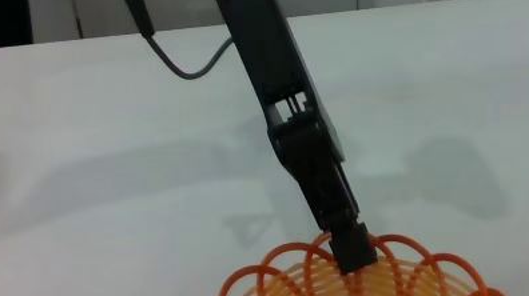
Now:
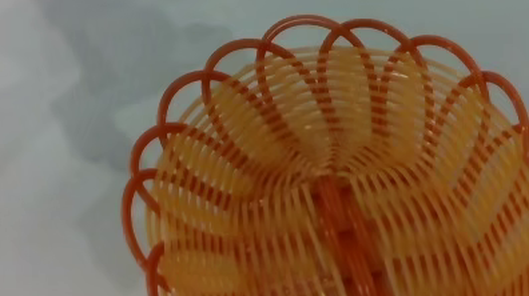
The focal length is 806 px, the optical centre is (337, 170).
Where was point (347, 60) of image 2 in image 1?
[380, 267]
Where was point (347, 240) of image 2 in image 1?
out of view
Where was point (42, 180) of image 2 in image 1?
out of view
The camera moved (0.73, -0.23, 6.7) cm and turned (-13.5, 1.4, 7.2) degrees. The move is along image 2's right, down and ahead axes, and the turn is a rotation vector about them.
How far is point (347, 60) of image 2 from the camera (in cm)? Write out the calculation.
Match in image 1: (380, 267)
Lens distortion: small
Corrected for the turn = (380, 267) rotated by (13.5, -1.4, -7.2) degrees = (360, 72)
Parallax in x = 360 - 347 = 13 px
Pixels from centre = 360 - 337 = 23 px
Depth = (focal length × move right - pixels from centre × move ahead) / parallax = (806 × 0.73 - 23 × 6.7) / 13 = (588.38 - 154.1) / 13 = 434.28 / 13 = 33.4 cm
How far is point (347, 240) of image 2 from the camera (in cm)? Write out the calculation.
Match in image 1: out of view, so can't triangulate
Depth ≈ 29.5 cm
